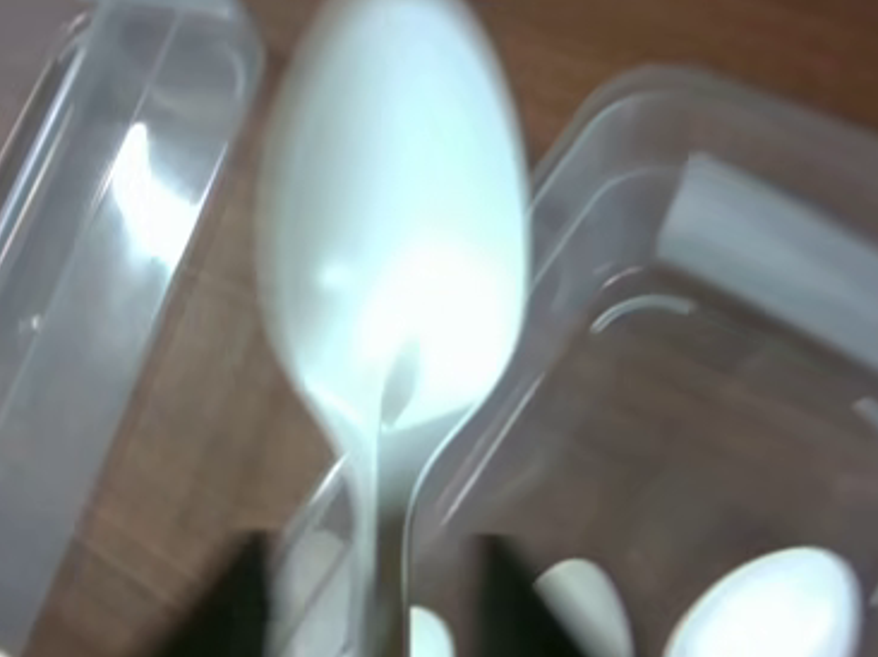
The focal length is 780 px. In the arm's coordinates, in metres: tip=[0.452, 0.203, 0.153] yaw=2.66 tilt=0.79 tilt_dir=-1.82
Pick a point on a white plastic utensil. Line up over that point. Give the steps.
White plastic utensil: pixel (761, 643)
Where the gripper would land: (491, 562)
Error right in the picture ~ 0.072 m
Error up in the picture ~ -0.021 m
Picture right, in the arm's axes = (cos(yaw), sin(yaw)) = (cos(2.66), sin(2.66)) = (-0.886, 0.463)
Picture up, in the arm's axes = (-sin(yaw), cos(yaw)) = (-0.463, -0.886)
Move = error right * picture right + error up * picture up = 0.072 * (-0.886, 0.463) + (-0.021) * (-0.463, -0.886) = (-0.054, 0.052) m
Goal = tip + move = (0.452, 0.203) + (-0.054, 0.052) = (0.398, 0.255) m
Distance to move = sqrt((-0.054)**2 + 0.052**2) = 0.075 m
Lined up already (within 0.02 m)? 0.075 >= 0.02, so no
